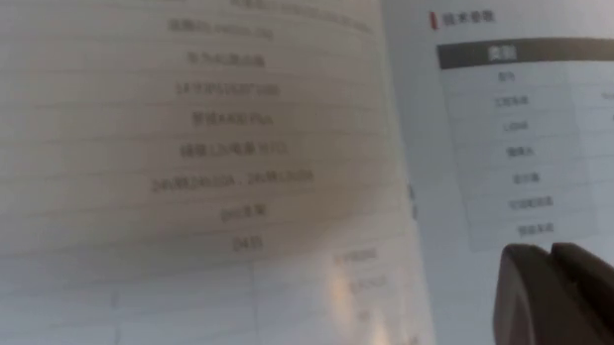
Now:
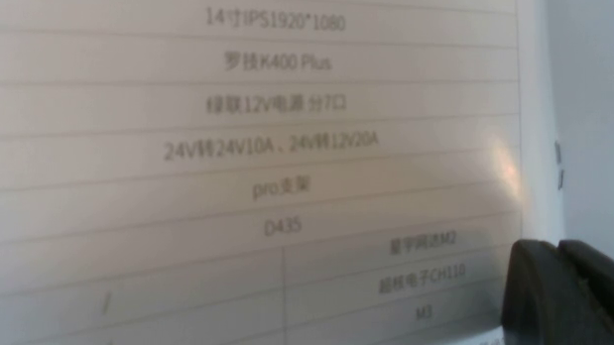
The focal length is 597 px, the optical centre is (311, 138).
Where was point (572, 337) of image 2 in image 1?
on the gripper
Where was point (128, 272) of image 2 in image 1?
[114, 245]
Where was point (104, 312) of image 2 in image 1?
[99, 270]
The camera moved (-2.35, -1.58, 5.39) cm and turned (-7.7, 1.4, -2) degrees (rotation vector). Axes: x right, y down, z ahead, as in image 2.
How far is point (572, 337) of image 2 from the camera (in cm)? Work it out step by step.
Match in image 1: it moves with the camera, so can't triangulate
Depth ≈ 7.8 cm
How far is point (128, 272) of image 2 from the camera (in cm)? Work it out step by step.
Match in image 1: (114, 245)
Lens distortion: small
Without the rotation = (114, 245) rotated by (7.7, -1.4, 2) degrees = (98, 157)
Shift in y = 157 − 272 = -115 px
Pixels from centre = 157 − 138 = 19 px
Depth = (focal length × move down − pixels from centre × move ahead) / shift = (597 × (-1.58) − 19 × 5.39) / (-115) = (-943.26 − 102.41) / (-115) = -1045.67 / (-115) = 9.1 cm
